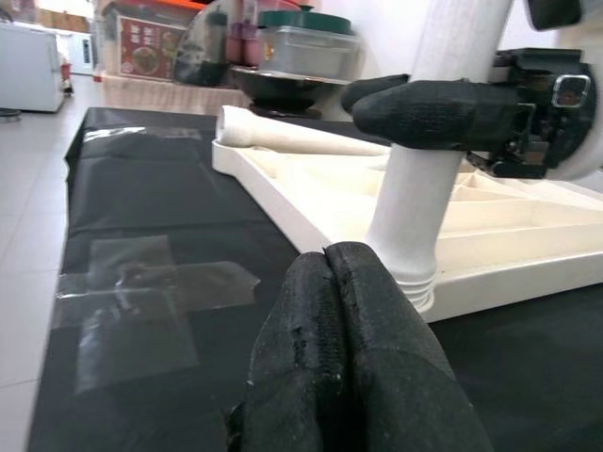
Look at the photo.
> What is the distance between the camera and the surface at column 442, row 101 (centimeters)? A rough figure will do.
approximately 16 centimeters
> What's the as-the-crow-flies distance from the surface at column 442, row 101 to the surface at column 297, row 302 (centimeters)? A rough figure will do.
approximately 13 centimeters
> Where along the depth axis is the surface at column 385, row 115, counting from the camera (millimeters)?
approximately 165 millimeters
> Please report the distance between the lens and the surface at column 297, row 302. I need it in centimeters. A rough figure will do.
approximately 7 centimeters
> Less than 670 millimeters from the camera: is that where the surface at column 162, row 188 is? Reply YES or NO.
YES
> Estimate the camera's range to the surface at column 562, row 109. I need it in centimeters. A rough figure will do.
approximately 16 centimeters
